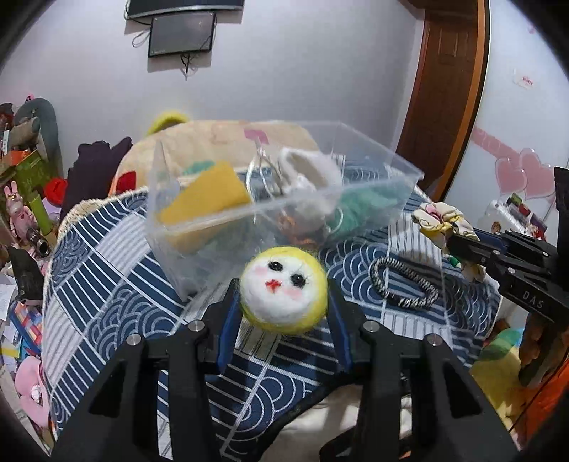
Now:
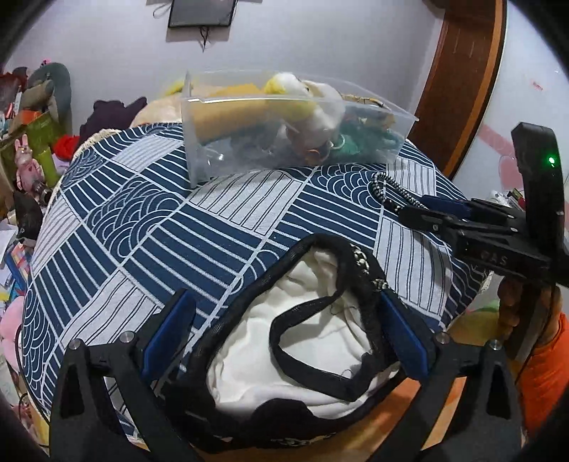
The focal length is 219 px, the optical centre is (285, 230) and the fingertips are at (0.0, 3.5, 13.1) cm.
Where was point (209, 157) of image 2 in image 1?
[196, 266]
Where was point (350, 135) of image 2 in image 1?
[349, 204]
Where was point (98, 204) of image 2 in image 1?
[93, 315]
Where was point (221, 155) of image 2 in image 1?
[208, 263]
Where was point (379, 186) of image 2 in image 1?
[381, 280]
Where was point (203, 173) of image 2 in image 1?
[191, 284]
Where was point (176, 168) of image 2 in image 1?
[163, 273]
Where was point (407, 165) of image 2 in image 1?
[410, 222]
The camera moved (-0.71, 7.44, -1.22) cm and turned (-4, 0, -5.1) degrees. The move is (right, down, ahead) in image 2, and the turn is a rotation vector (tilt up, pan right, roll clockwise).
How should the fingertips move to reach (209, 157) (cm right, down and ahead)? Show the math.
Same point in image 1: (196, 266)
Lens distortion: too large to triangulate
Depth: about 16.2 cm
Right of the camera: about -6.1 cm
Down from the camera: about -5.8 cm
From the fingertips = (right, down, depth) - fingertips = (-6.1, -5.8, 16.2) - (0.0, 3.5, 13.1) = (-6.1, -9.3, 3.1) cm
Between the fingers? no
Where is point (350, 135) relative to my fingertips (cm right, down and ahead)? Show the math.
Same point in image 1: (349, 204)
Lens distortion: too large to triangulate
Depth: about 19.8 cm
Right of the camera: about 6.6 cm
Down from the camera: about -9.5 cm
From the fingertips = (right, down, depth) - fingertips = (6.6, -9.5, 19.8) - (0.0, 3.5, 13.1) = (6.6, -13.0, 6.7) cm
Between the fingers? no
